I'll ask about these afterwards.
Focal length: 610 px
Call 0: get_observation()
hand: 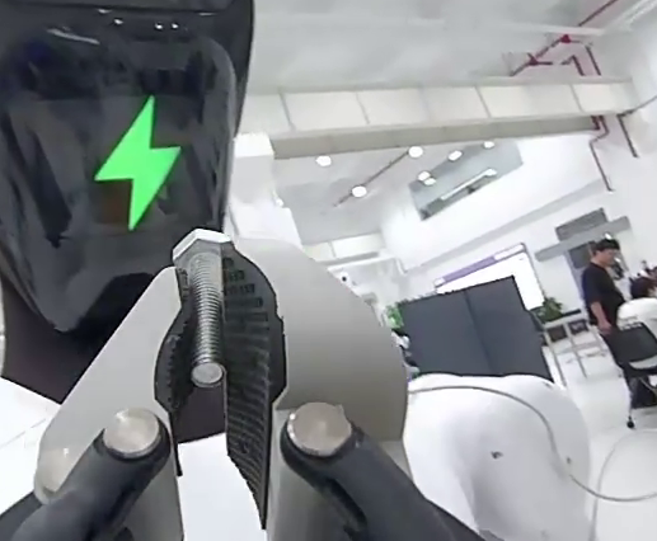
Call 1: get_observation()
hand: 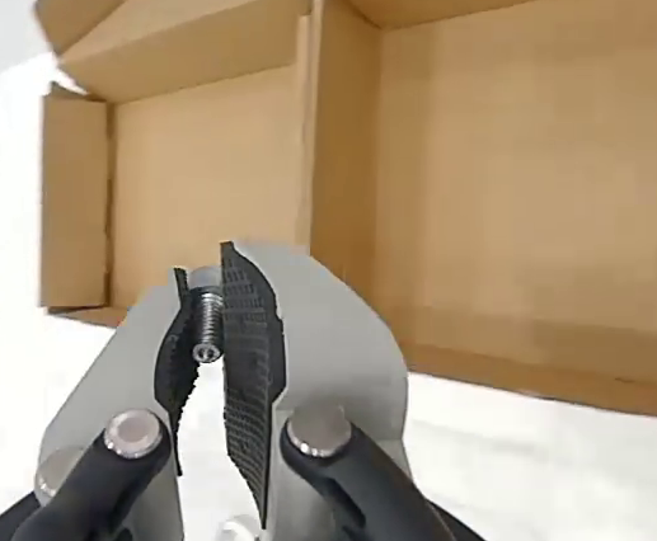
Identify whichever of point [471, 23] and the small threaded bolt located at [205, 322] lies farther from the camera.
point [471, 23]
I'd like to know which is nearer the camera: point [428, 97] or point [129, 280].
point [428, 97]
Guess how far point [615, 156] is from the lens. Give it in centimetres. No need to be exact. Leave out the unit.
33
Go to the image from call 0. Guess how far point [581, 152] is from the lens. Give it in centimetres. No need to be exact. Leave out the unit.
721
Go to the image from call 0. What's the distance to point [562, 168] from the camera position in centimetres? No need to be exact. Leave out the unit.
715
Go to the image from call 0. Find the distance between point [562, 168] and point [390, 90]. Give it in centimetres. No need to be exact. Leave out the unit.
228
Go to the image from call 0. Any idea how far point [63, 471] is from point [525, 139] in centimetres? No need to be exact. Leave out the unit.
745
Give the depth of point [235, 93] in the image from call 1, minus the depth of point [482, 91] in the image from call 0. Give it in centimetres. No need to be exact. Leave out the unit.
-626
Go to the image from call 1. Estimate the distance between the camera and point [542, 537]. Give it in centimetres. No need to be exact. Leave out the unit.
35
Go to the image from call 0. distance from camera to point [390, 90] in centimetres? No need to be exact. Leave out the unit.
632
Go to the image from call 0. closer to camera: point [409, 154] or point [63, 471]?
point [63, 471]
